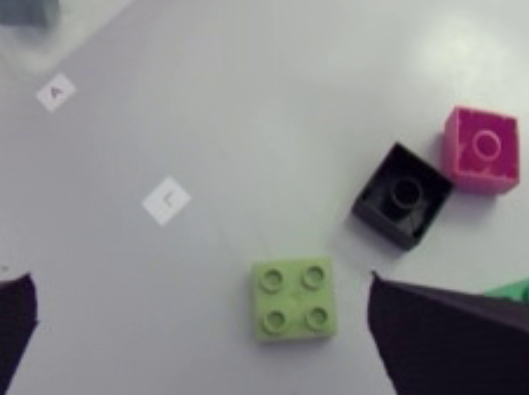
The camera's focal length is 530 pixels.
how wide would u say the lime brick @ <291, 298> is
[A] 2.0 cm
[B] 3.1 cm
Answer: B
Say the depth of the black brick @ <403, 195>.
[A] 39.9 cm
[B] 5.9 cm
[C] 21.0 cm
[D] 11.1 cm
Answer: C
